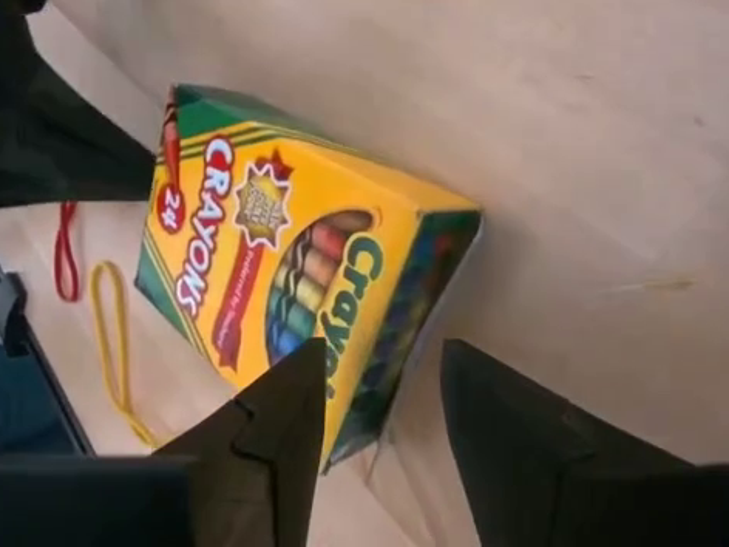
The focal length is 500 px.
The gripper's vertical error to the crayon box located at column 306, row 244, expressed in its own frame, is 21 mm up.
Seen from the wrist camera, the crayon box is offset from the fingertips by 20 mm to the left.
The photo places the crayon box at a depth of 116 mm.
